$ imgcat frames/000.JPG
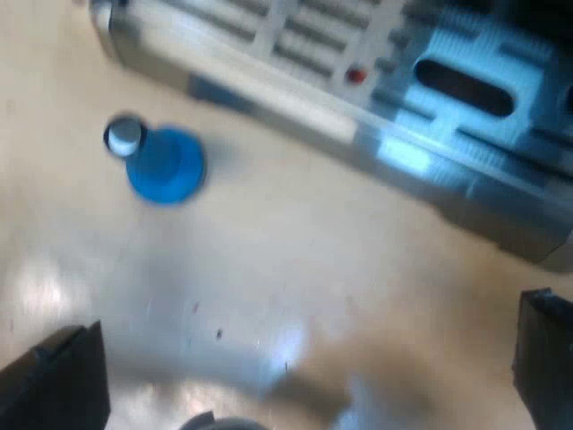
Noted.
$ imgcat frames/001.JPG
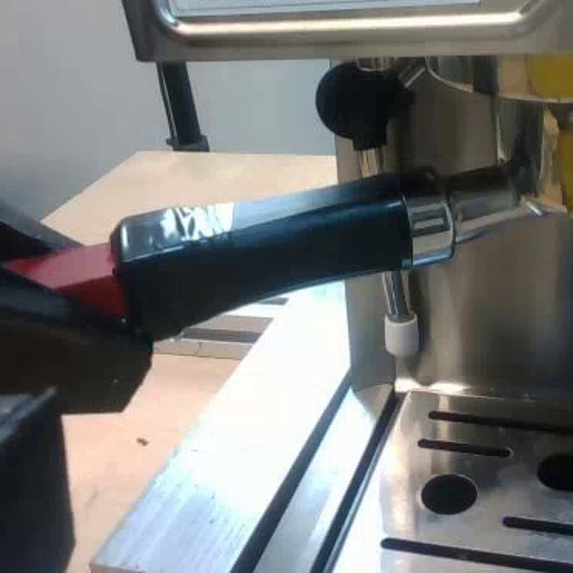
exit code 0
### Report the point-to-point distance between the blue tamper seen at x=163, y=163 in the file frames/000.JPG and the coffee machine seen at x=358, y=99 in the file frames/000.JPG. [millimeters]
121 mm

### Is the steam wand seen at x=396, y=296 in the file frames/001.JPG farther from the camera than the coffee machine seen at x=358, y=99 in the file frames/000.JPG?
yes

